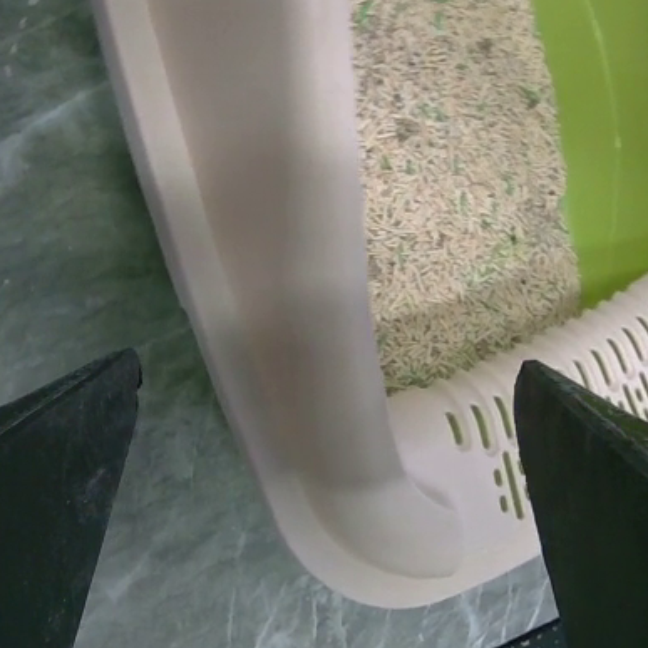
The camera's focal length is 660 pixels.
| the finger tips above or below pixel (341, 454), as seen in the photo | Above |
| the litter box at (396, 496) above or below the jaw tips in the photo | Below |
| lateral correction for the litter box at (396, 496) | Right |
